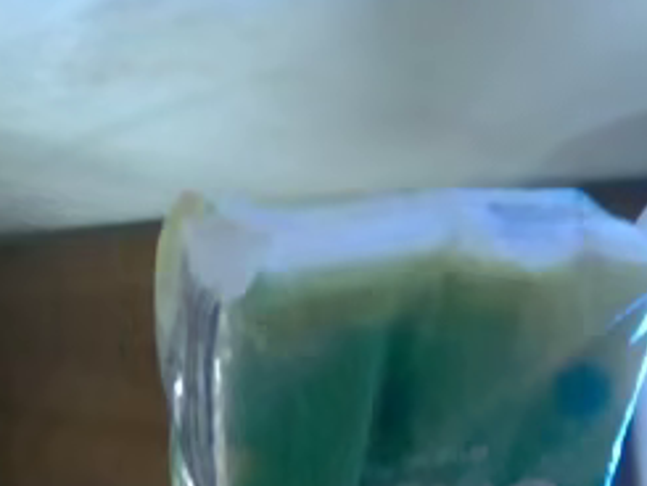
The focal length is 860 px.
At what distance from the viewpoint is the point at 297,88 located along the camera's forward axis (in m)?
0.315

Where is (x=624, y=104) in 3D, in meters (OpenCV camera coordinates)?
(0.095, -0.043, 0.282)

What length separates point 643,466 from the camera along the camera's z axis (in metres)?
0.197

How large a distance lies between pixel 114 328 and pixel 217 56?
190mm

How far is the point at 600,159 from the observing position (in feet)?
1.032

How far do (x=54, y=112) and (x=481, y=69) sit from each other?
7.59 inches

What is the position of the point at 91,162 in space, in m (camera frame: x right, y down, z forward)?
(-0.113, -0.039, 0.417)

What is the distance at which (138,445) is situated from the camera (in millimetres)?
403

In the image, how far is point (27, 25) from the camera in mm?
311

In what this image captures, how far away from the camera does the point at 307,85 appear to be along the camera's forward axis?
1.023 ft

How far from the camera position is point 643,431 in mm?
197

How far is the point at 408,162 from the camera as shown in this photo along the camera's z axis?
35.2cm

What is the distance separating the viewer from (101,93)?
0.351m

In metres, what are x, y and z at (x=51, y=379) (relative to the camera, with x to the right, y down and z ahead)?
(-0.151, 0.075, 0.463)
